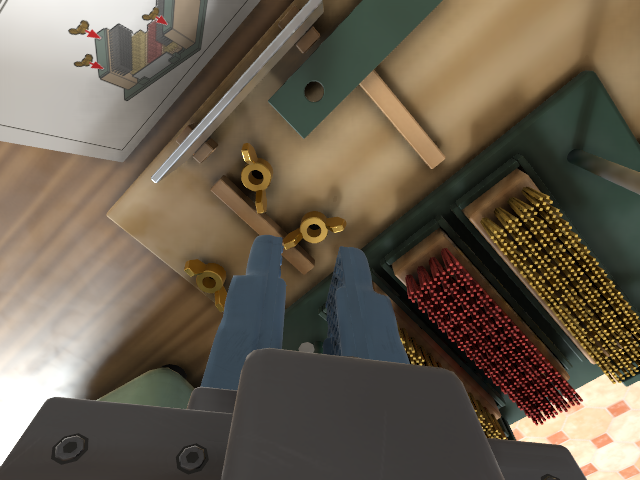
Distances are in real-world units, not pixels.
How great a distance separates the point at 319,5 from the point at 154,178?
0.105m

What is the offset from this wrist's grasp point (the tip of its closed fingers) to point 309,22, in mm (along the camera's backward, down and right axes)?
(-21, -110, 1)

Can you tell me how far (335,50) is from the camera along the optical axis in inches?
7.54

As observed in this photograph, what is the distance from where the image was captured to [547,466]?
0.235 feet

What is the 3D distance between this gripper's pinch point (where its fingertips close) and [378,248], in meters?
0.094

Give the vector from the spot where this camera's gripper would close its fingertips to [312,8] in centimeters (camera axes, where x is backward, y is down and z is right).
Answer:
(0.1, -10.4, 0.3)

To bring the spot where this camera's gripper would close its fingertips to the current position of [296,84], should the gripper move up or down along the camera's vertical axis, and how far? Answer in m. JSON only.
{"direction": "up", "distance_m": 0.089}

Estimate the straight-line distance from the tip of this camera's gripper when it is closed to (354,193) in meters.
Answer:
0.093

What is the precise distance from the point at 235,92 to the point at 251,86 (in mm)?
25

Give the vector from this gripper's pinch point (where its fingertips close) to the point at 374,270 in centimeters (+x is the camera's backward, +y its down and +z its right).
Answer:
(-9.1, 0.7, 4.0)

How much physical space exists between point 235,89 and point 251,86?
25 mm

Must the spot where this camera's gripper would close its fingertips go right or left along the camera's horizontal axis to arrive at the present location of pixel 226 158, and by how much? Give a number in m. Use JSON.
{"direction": "left", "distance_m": 0.048}

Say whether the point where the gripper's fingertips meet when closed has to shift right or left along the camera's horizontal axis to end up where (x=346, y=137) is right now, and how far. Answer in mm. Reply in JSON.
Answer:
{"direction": "right", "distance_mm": 21}

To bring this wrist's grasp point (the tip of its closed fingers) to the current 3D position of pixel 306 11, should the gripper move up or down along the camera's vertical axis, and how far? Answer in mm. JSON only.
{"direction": "up", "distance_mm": 103}

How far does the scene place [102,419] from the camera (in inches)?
2.51

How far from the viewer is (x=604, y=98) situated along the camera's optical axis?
203 mm

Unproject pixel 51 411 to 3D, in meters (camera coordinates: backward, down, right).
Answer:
(-0.063, 0.027, -0.043)

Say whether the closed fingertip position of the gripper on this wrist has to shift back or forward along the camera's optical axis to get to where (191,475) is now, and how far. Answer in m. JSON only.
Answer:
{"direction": "back", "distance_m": 0.099}

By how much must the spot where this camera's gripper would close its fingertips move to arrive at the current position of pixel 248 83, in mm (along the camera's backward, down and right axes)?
(-13, -80, -25)

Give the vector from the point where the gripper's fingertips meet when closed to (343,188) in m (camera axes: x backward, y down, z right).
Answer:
(-0.079, -0.043, 0.020)
